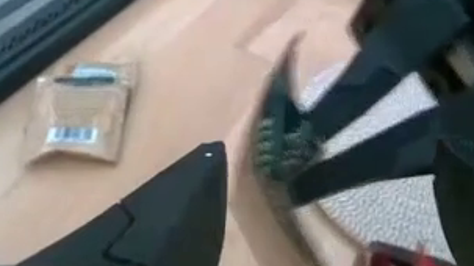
the tan sachet @ (83, 110) range from camera: 0.365 m
grip width for the tan sachet @ (83, 110): 0.065 m
